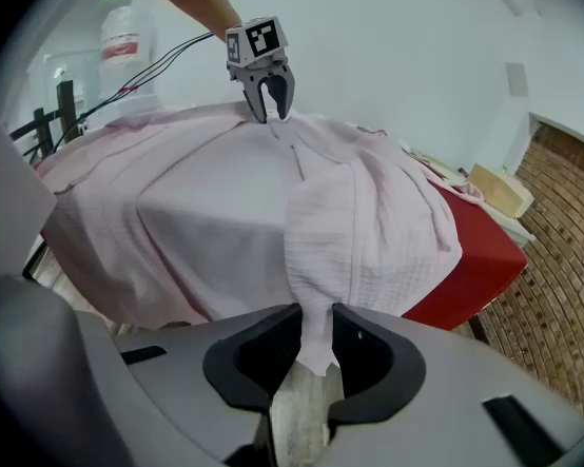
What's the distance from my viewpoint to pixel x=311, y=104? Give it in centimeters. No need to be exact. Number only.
61
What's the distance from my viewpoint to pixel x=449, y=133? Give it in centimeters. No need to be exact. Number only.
54
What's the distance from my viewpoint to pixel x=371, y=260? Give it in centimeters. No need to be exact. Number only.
9
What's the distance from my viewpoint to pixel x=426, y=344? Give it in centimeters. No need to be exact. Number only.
5
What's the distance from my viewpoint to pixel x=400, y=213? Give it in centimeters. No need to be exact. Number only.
10
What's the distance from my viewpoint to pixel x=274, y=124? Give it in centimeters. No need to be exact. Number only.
26
